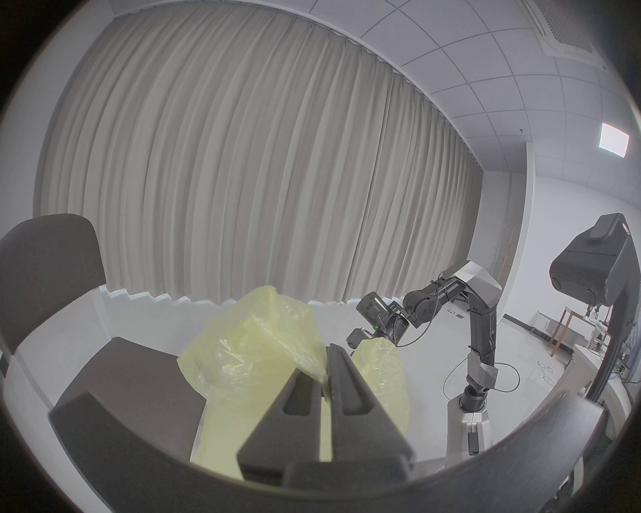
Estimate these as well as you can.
**Question:** Check: the surface at [180, 245] nearer than 0.8 meters to camera?
**Answer:** Nope

**Question:** nearer the camera? the surface at [167, 295] or the surface at [438, 127]
**Answer:** The surface at [167, 295]

**Question:** Hey, which is nearer the camera, the surface at [238, 269] or the surface at [441, 163]?
**Answer:** The surface at [238, 269]

**Question:** Camera distance of the surface at [266, 104]?
**Answer:** Approx. 1.05 meters

**Question:** Please report the distance between the lens and the surface at [214, 276].
**Answer:** Approx. 1.26 meters

**Question:** Estimate the real-world distance between the surface at [238, 269] and the surface at [266, 104].
**Answer:** Approx. 1.37 meters

**Question:** What is the Euclidean distance between the surface at [441, 163] and the surface at [180, 245]?
**Answer:** Approx. 3.11 meters

